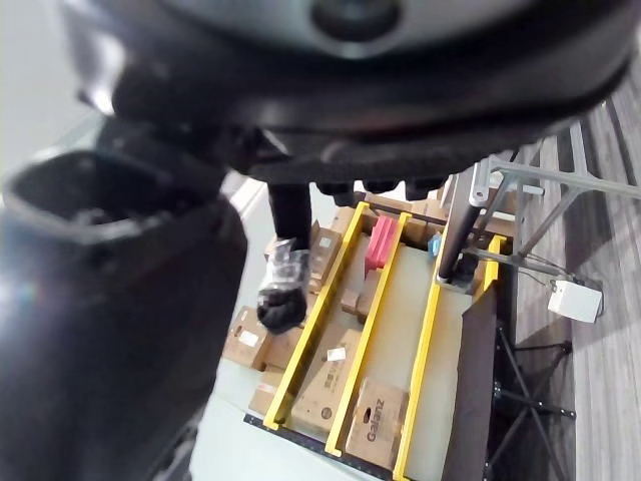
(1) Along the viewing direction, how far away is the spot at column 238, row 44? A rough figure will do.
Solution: Depth: 4 cm.
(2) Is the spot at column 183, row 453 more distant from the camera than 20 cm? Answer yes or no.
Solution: no
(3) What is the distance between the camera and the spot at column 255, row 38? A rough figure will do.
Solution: Approximately 4 cm.
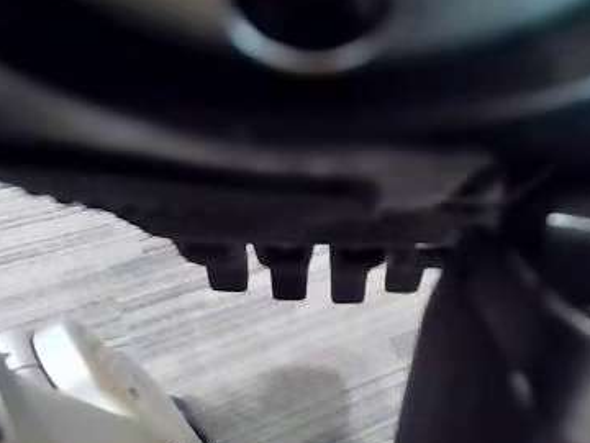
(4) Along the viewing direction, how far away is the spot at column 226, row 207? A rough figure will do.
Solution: Depth: 7 cm.
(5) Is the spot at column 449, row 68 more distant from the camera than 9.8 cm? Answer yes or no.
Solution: no
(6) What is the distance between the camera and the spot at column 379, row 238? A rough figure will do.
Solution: Approximately 7 cm.
